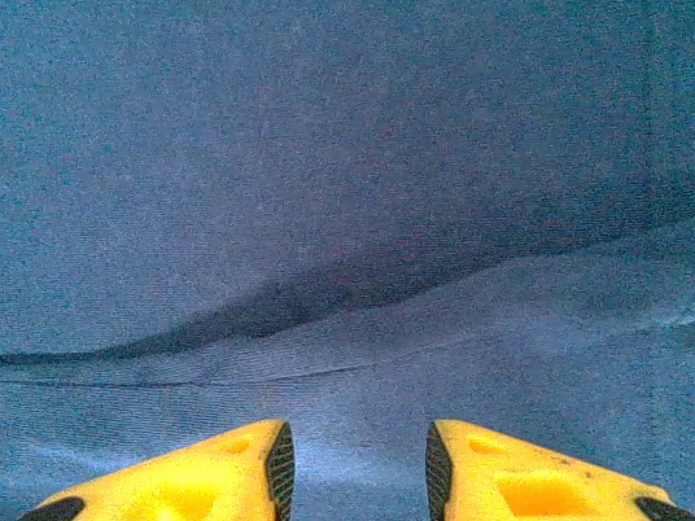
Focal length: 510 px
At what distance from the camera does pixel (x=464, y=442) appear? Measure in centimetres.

7.9 centimetres

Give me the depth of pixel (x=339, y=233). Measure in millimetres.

144 millimetres

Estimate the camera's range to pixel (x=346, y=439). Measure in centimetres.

15.3 centimetres

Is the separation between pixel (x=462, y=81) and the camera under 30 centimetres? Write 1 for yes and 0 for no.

1

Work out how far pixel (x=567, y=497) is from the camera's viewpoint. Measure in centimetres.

7.0 centimetres

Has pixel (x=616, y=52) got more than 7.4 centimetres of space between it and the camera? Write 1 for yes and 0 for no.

1

